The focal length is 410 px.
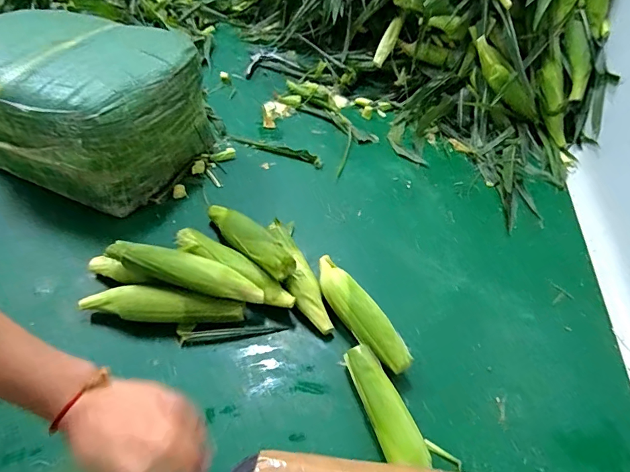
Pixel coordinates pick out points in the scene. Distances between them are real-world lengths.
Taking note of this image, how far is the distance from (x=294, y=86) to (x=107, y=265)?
73.2 centimetres

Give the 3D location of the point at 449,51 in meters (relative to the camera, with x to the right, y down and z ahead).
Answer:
(0.377, -0.518, 1.140)

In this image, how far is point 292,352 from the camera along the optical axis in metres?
0.67

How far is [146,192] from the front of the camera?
85.7 cm

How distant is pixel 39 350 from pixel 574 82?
122.0 cm

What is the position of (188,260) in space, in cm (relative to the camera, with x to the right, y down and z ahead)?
(-19.7, 3.8, 65.7)

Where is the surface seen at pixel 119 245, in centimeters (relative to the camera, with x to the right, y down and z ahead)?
(-31.1, 1.6, 67.7)

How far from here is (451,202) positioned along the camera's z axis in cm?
91.3

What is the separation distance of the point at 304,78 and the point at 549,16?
672 millimetres

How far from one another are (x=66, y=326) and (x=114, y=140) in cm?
32.1

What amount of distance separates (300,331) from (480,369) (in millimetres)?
302

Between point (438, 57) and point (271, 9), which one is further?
point (271, 9)

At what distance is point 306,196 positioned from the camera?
90.7 centimetres

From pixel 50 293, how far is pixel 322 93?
0.80m

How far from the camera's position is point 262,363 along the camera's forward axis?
65.9 centimetres

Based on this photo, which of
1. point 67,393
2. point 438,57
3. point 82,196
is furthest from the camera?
point 438,57

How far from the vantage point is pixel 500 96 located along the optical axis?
1051 mm

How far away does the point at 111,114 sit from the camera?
716 mm

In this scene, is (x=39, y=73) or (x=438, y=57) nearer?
(x=39, y=73)

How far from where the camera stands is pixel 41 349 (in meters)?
0.38

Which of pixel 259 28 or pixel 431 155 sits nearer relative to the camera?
pixel 431 155

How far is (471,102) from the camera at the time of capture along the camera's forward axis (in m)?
1.09

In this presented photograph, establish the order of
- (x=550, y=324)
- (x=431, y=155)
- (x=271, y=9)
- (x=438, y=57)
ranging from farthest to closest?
(x=271, y=9) → (x=438, y=57) → (x=431, y=155) → (x=550, y=324)
